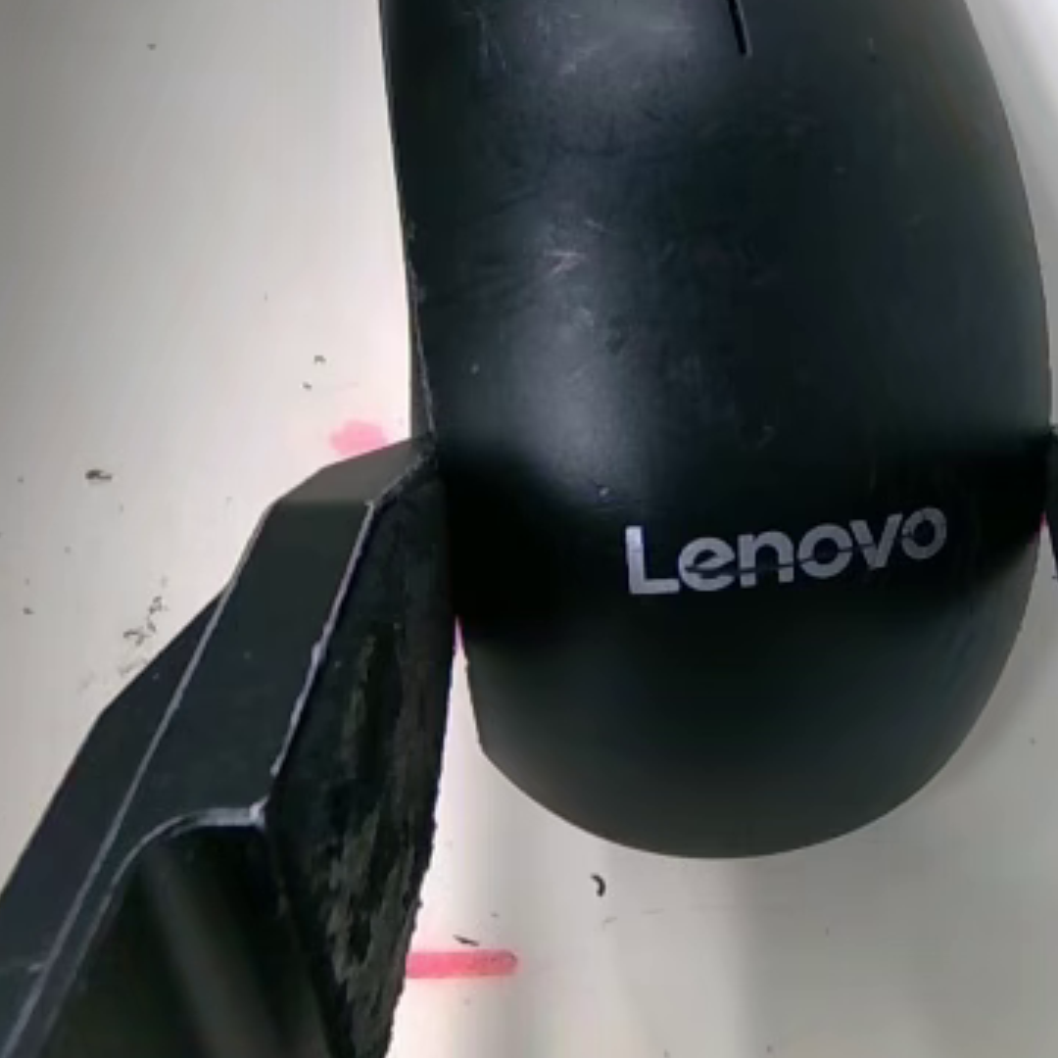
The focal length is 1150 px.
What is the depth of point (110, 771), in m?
0.061
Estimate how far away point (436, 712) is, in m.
0.092
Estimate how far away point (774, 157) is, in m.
0.102
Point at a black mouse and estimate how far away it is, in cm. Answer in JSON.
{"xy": [736, 386], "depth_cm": 9.5}
